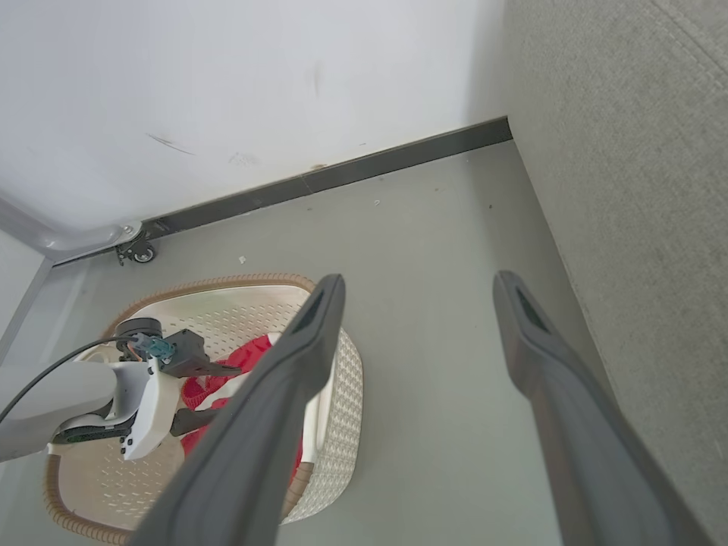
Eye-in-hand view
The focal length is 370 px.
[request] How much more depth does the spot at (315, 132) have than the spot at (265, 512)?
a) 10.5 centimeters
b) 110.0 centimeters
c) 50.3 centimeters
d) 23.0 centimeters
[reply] c
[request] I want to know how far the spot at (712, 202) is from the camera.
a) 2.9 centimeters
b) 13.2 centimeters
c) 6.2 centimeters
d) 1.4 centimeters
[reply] b
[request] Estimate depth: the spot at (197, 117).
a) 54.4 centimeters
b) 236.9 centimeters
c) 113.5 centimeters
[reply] a
